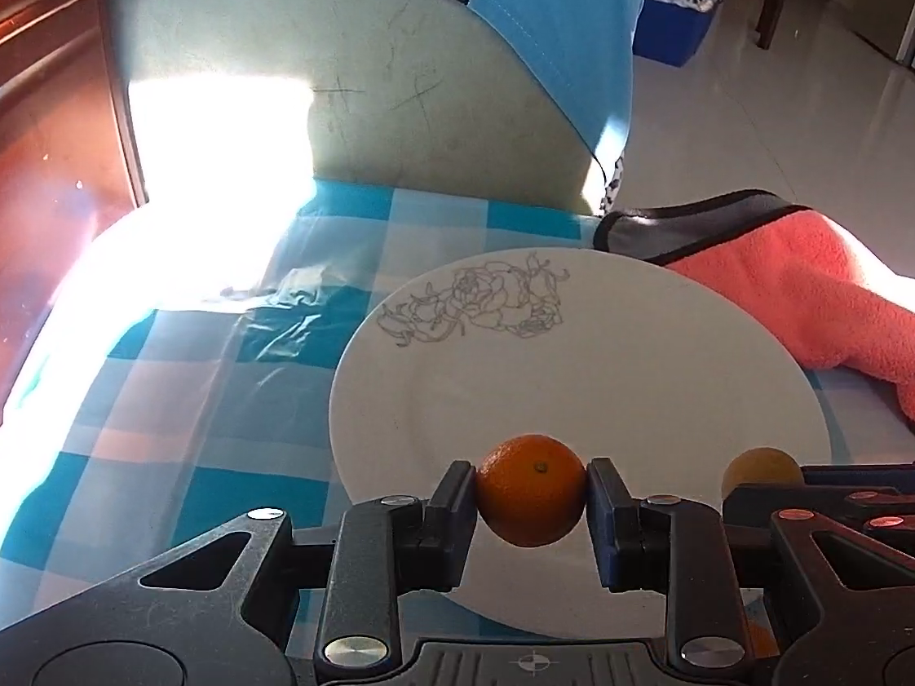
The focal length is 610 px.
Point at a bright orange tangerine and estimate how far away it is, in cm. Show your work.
Location: (532, 489)
Endpoints: (531, 435), (531, 546)
Span in pixels = 546 - 435 = 111 px
True span: about 2.7 cm
Distance from the camera = focal length * true span / span in pixels = 610 * 2.7 / 111 = 14.8 cm
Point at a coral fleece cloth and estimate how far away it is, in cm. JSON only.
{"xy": [845, 320], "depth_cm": 28.6}
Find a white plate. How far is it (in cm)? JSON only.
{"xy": [576, 385], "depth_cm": 26.3}
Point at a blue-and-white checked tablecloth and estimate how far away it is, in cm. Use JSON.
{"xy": [193, 418], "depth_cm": 22.2}
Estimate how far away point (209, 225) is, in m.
0.316
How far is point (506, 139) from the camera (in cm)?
34.3
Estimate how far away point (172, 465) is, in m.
0.204
